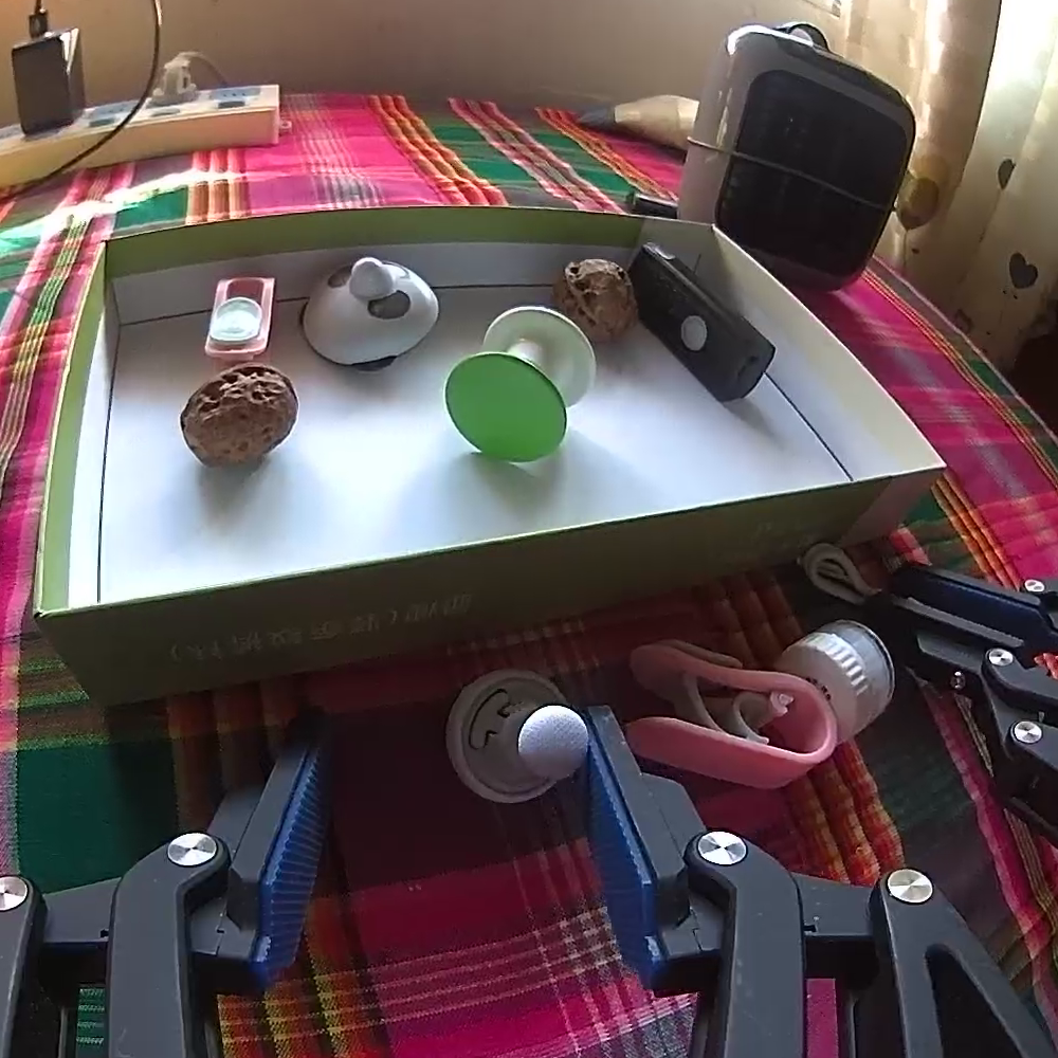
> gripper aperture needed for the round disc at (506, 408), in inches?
1.3 inches.
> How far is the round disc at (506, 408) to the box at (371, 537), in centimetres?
4.8 centimetres.
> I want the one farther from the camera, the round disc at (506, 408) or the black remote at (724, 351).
The black remote.
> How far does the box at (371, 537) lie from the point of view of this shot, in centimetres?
15.6 centimetres.
